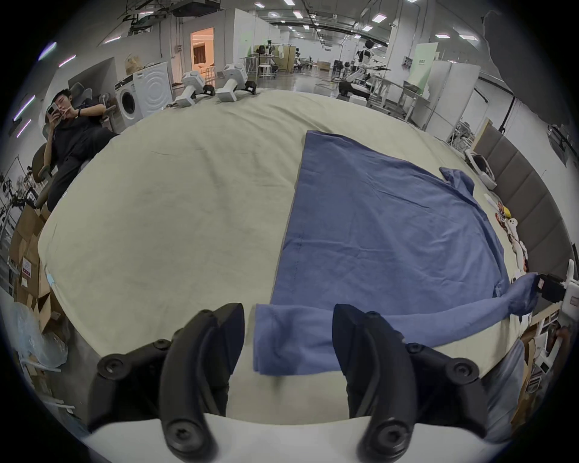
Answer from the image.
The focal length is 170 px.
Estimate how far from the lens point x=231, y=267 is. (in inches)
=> Roughly 6.9 inches from the viewpoint.
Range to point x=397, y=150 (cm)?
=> I'd estimate 40.8 centimetres.
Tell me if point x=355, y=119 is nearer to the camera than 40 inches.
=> Yes.
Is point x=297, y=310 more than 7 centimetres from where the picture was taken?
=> Yes.
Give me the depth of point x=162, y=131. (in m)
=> The depth is 0.375 metres.
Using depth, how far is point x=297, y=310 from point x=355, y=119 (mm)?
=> Just about 661 millimetres.
